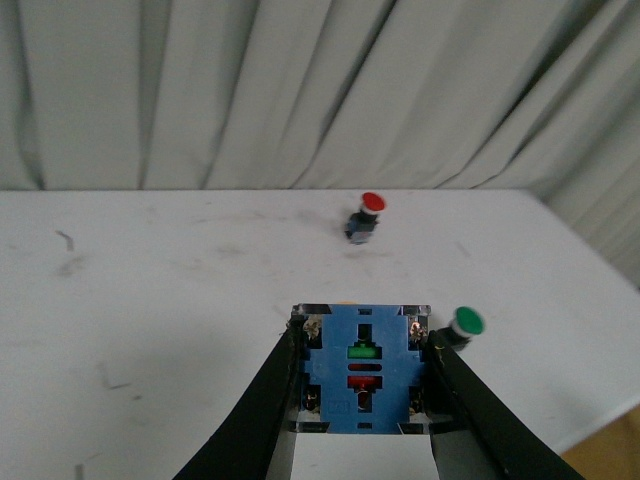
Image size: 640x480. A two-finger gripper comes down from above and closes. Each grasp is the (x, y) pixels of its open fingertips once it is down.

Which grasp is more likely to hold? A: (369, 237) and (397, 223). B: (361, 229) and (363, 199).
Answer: B

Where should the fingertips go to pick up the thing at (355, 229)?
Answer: [[348, 206], [383, 224]]

